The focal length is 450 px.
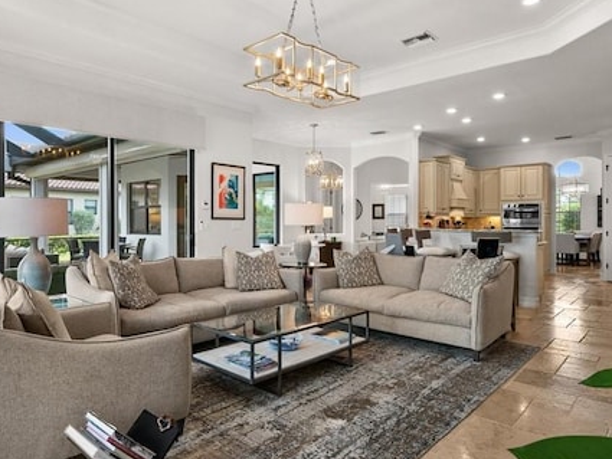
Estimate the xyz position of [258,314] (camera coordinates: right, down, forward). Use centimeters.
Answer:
(-42, 72, 380)

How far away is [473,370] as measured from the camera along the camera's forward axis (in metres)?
3.72

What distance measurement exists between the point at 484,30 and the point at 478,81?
2.87ft

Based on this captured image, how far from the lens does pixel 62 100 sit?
4.50m

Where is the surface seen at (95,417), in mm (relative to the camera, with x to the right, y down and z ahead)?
(-890, 796, 1823)

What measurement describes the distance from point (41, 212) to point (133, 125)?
2411 millimetres

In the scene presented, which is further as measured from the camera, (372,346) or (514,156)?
(514,156)

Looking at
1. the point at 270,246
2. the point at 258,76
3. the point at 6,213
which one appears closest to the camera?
the point at 6,213

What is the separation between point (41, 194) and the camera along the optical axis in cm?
481

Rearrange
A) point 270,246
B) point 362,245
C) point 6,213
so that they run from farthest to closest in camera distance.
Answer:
point 362,245
point 270,246
point 6,213

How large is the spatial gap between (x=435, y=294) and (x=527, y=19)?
2692 mm

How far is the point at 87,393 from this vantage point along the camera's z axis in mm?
1932

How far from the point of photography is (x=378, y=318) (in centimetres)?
446

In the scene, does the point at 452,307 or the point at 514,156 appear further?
the point at 514,156

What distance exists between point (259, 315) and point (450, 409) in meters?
1.55

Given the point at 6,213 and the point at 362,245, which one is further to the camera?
the point at 362,245

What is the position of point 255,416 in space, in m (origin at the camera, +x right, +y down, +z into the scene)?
(-0.32, 1.14, 2.74)

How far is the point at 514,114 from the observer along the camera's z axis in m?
7.29

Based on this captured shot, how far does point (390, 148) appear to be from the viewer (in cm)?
903

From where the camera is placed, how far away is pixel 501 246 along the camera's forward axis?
22.0ft

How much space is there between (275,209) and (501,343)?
590 cm

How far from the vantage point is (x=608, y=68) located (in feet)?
17.1

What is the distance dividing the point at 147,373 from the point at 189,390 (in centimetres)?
32
